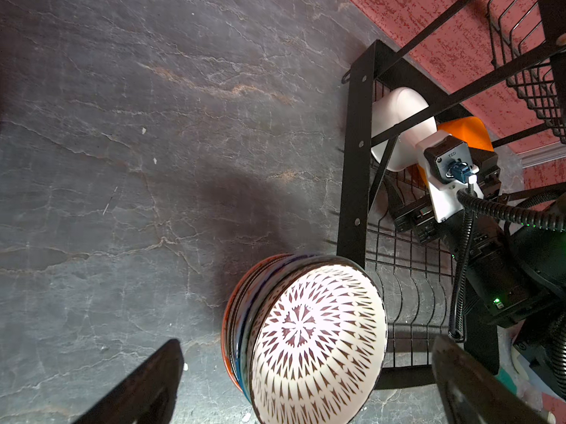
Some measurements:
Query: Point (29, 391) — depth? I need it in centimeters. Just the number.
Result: 20.0
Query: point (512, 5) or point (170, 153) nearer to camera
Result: point (170, 153)
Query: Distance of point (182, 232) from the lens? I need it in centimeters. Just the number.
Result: 25.9
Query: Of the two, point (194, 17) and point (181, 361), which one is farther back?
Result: point (194, 17)
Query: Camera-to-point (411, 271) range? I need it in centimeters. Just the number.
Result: 35.8
